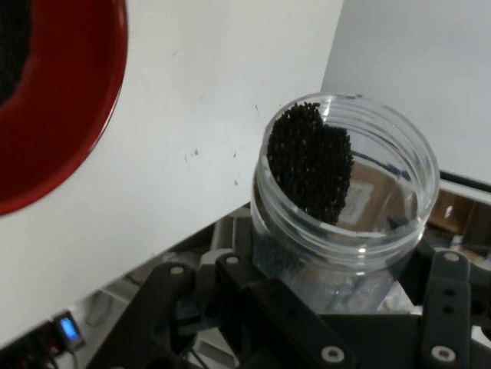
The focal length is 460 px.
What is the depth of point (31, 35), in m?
0.263
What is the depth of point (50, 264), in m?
0.354
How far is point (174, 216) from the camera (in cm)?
49.7
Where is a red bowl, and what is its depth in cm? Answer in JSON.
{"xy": [55, 115], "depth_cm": 26.8}
